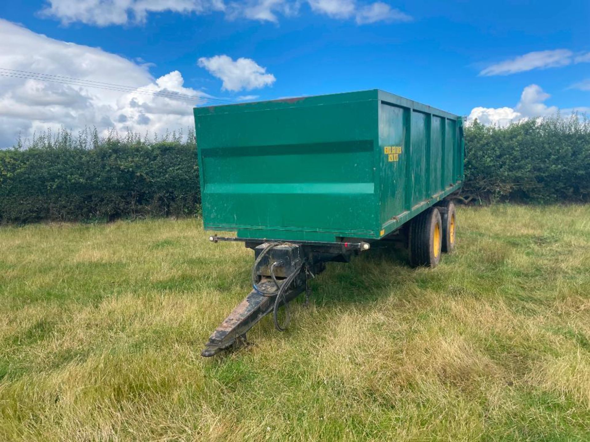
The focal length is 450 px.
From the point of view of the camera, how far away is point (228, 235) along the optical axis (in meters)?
7.82

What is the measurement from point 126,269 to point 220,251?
1.55 metres

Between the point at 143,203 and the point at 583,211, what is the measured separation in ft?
36.7

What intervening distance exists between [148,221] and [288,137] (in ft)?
26.7

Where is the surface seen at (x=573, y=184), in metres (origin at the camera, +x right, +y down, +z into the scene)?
(7.76, -1.01, 12.46)

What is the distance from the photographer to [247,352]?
3.62 m

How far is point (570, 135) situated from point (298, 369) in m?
12.0

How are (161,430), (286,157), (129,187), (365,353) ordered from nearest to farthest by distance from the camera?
(161,430)
(365,353)
(286,157)
(129,187)

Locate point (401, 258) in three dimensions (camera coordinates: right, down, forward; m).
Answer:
(1.55, 0.55, 6.54)

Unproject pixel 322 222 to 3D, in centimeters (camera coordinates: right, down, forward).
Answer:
(25, 1, 409)

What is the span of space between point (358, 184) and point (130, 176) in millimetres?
8966

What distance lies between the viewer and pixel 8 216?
429 inches

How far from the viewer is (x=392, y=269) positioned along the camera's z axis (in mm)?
5973

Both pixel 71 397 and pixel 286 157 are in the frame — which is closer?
pixel 71 397

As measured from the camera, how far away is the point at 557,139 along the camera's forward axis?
39.9ft

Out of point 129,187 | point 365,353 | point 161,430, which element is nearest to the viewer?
point 161,430

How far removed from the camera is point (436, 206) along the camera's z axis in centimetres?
680

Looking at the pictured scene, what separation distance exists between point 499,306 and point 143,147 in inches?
375

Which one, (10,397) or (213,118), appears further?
(213,118)

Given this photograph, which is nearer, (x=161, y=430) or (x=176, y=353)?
(x=161, y=430)

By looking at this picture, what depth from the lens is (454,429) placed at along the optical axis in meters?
2.56

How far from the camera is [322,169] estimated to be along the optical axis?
4020mm

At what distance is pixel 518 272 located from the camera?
5.71 metres
